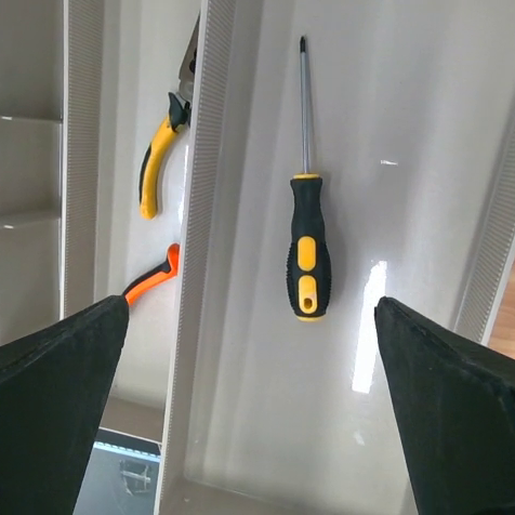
The black-and-yellow screwdriver at pixel (308, 268) within 4.3cm of the fingers' ends?
=> No.
